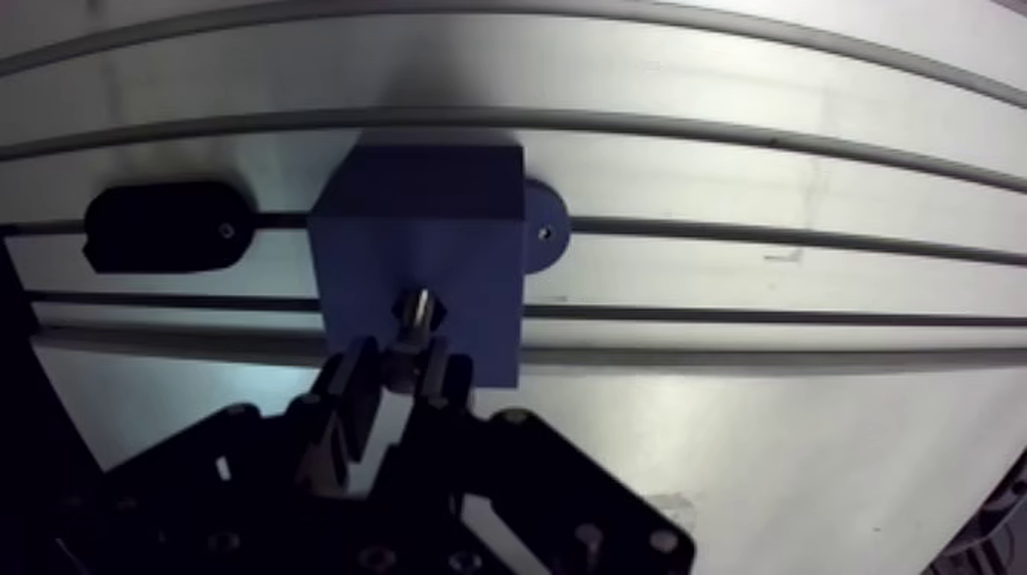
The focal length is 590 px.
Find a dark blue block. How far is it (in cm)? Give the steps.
Location: (414, 228)
Edges: (315, 266), (523, 266)
Size in pixels = 523 − 315 = 208 px
Physical size ≈ 7.3 cm
Depth = focal length × physical size ÷ size in pixels = 590 × 7.3 ÷ 208 = 20.7 cm
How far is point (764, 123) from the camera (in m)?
0.234
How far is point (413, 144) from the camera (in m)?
0.243
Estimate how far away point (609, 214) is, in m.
0.263
